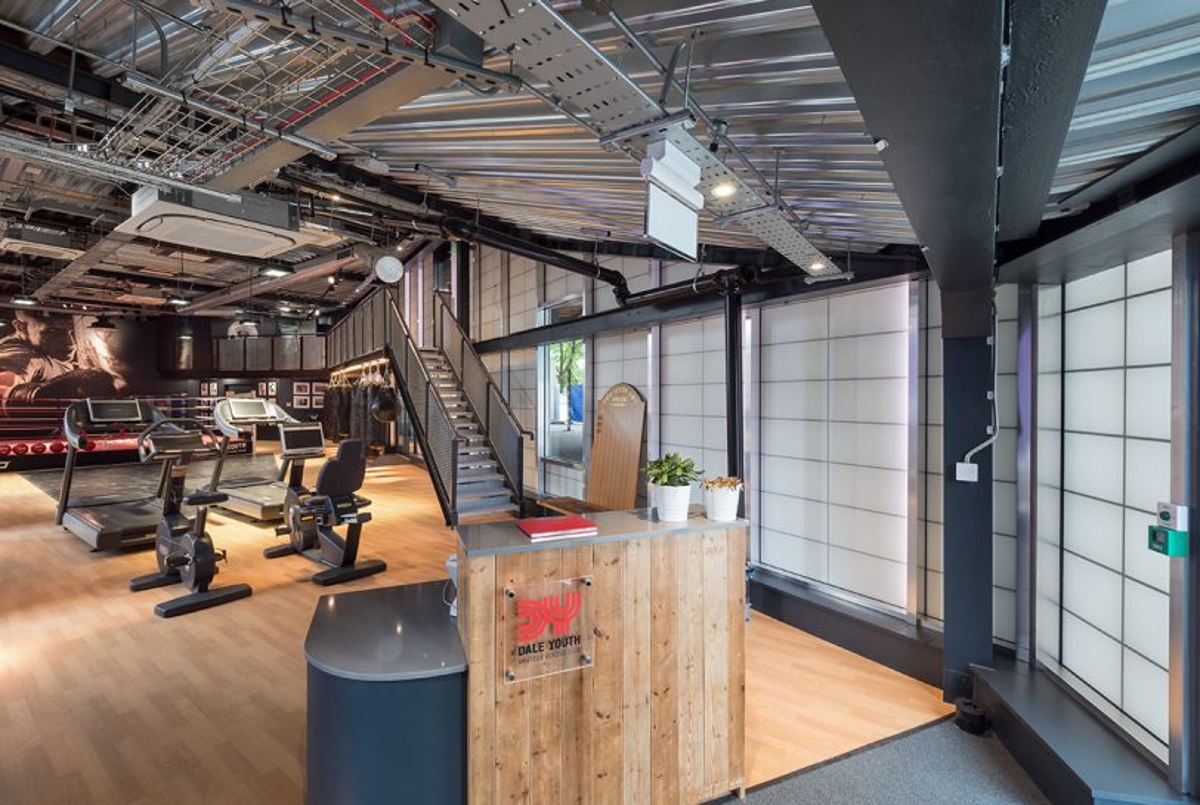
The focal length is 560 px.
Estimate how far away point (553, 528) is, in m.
2.34
